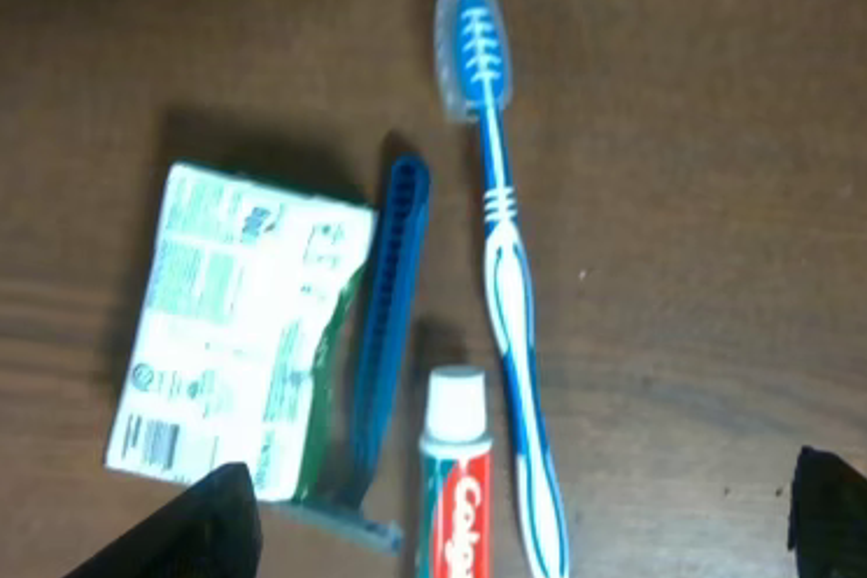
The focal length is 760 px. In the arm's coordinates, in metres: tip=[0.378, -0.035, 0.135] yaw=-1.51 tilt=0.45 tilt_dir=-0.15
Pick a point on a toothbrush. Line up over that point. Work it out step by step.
Toothbrush: pixel (474, 75)
Where the gripper would land: (453, 345)
Offset right in the image ≈ 0.005 m
Offset up in the image ≈ 0.080 m
Image right, in the arm's axes = (cos(yaw), sin(yaw)) = (cos(-1.51), sin(-1.51)) = (0.061, -0.998)
Image up, in the arm's axes = (-sin(yaw), cos(yaw)) = (0.998, 0.061)
Move = offset right × image right + offset up × image up = 0.005 × (0.061, -0.998) + 0.080 × (0.998, 0.061) = (0.080, 0.000) m
Target = tip + move = (0.378, -0.035) + (0.080, 0.000) = (0.458, -0.035) m
Length of the move = √(0.080² + 0.000²) = 0.080 m
Lined up before moving (within 0.02 m)? 0.080 ≥ 0.02, so no
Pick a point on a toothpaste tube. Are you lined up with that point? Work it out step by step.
Toothpaste tube: pixel (448, 490)
Where the gripper would land: (453, 345)
Offset right in the image ≈ -0.002 m
Offset up in the image ≈ -0.038 m
Image right, in the arm's axes = (cos(yaw), sin(yaw)) = (cos(-1.51), sin(-1.51)) = (0.061, -0.998)
Image up, in the arm's axes = (-sin(yaw), cos(yaw)) = (0.998, 0.061)
Move = offset right × image right + offset up × image up = -0.002 × (0.061, -0.998) + (-0.038) × (0.998, 0.061) = (-0.038, 0.000) m
Target = tip + move = (0.378, -0.035) + (-0.038, 0.000) = (0.340, -0.035) m
Length of the move = √((-0.038)² + 0.000²) = 0.038 m
Lined up (within 0.02 m)? 0.038 ≥ 0.02, so no
